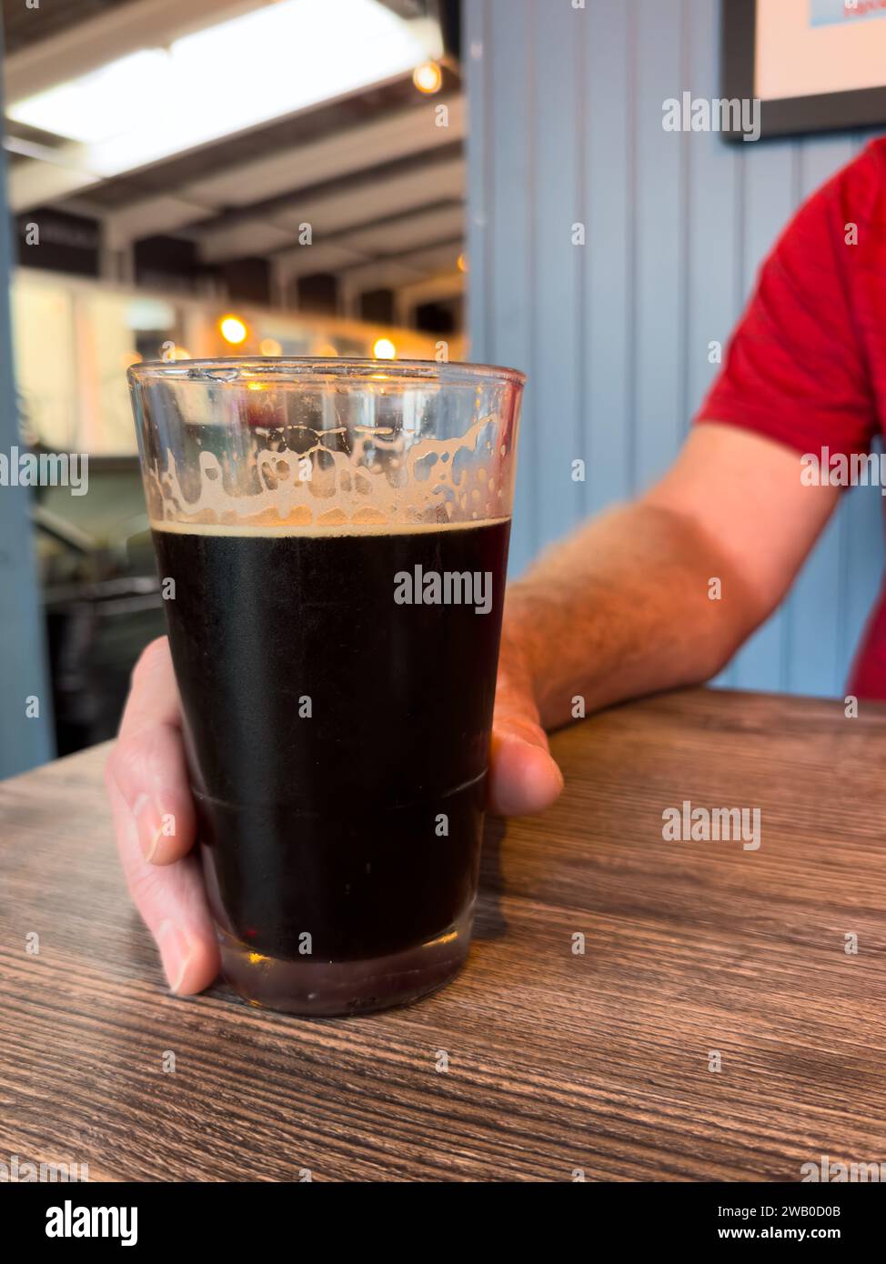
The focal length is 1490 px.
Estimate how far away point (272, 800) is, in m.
0.335
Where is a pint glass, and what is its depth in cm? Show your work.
Position in the image: (331, 657)
Edge pixels: (321, 363), (347, 1010)
Apparent size = √((347 - 321)² + (1010 - 363)²) = 648 px
Actual size ≈ 14.6 cm
Depth = focal length × actual size / apparent size = 1490 × 14.6 / 648 = 33.6 cm
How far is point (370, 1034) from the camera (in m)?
0.334
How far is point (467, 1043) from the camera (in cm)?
32.9
